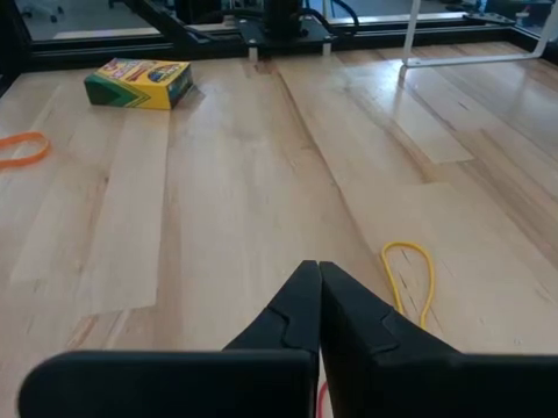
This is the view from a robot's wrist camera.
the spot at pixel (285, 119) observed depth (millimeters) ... 396
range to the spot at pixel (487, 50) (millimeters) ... 565
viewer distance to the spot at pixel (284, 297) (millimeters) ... 80
